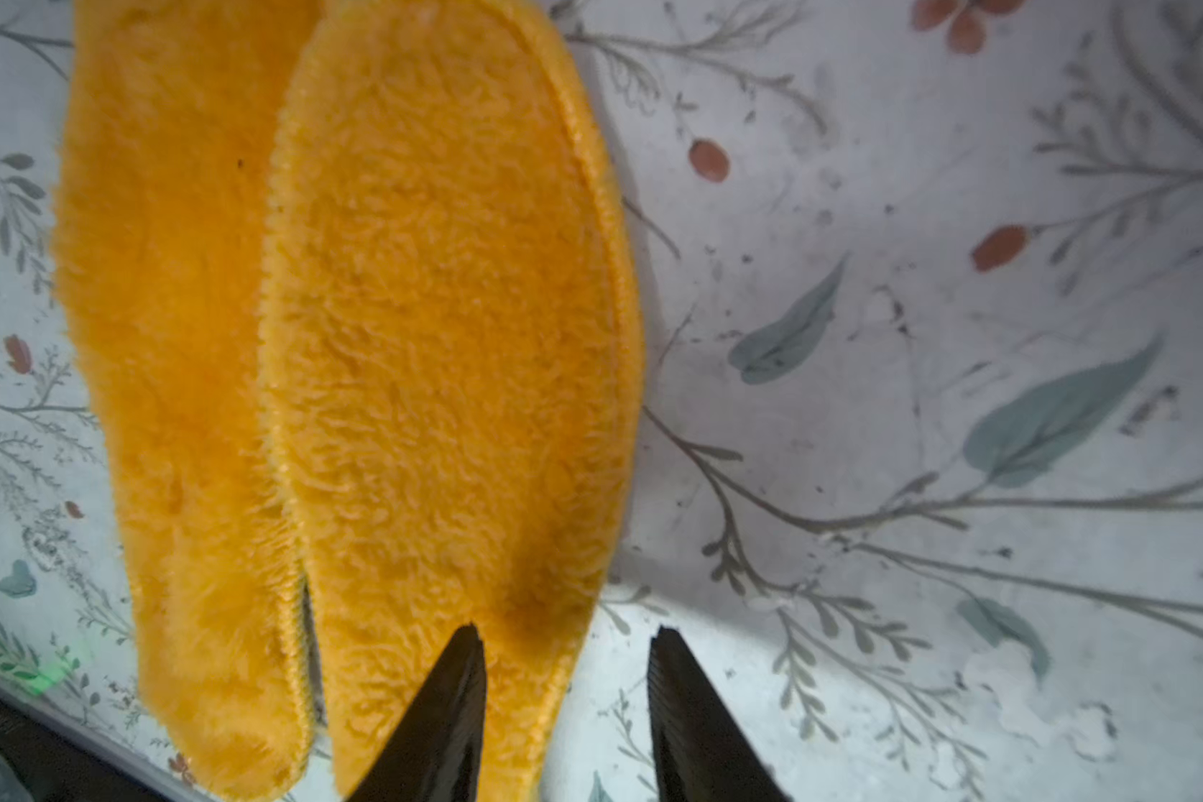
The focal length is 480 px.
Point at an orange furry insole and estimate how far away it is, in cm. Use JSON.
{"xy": [454, 343], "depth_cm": 9.7}
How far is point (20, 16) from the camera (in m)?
0.121
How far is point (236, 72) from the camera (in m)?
0.096
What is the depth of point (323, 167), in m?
0.090
